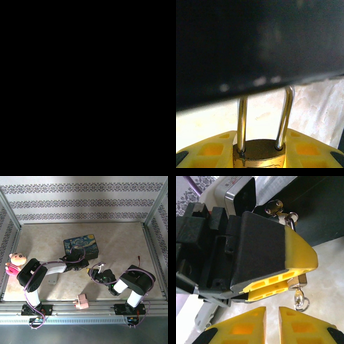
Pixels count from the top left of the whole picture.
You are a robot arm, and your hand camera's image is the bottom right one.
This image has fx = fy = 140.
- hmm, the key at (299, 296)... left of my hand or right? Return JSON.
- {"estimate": "right"}
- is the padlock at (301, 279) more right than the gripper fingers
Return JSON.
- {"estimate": true}
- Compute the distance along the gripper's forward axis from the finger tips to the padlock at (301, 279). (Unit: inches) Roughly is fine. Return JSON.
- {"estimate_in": 1}
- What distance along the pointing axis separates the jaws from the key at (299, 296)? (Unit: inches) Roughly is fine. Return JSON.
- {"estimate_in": 1}
